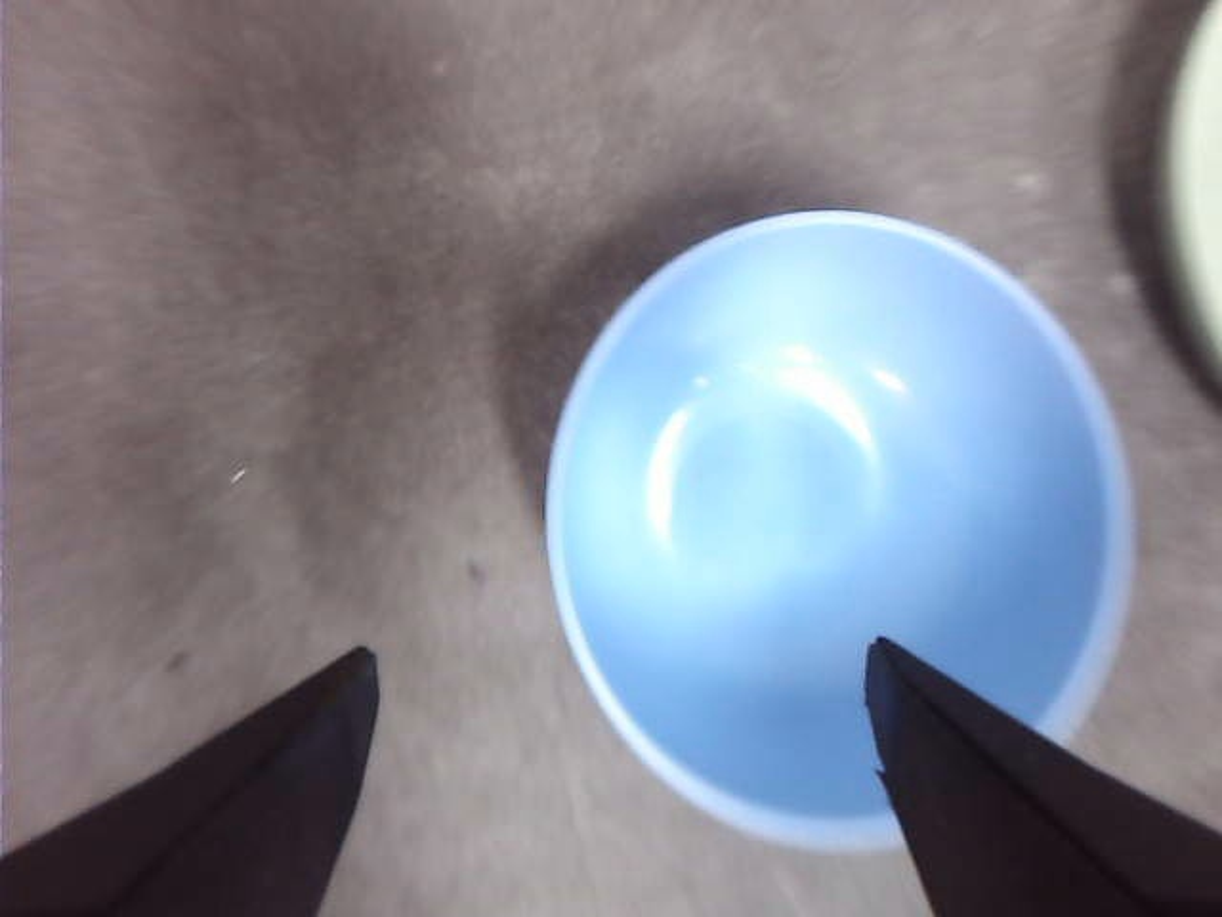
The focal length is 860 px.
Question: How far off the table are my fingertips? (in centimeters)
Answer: The drop is 11.1 cm.

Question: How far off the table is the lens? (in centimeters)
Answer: The camera is at 23.3 cm.

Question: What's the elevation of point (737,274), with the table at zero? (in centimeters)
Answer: Its height is 4.4 cm.

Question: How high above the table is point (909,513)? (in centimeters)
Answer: Its height is 1.6 cm.

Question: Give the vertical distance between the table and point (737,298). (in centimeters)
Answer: It's 3.6 cm up.

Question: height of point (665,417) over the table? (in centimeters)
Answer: It's 1.5 cm up.

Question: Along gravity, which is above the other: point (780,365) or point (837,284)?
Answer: Point (837,284) is higher.

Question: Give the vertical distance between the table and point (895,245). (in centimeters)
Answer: Its height is 5.0 cm.

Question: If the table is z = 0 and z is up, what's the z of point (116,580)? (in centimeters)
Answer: Its height is 0.0 cm.

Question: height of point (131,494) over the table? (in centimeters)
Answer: It's 0.0 cm up.

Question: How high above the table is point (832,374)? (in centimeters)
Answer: Its height is 1.8 cm.

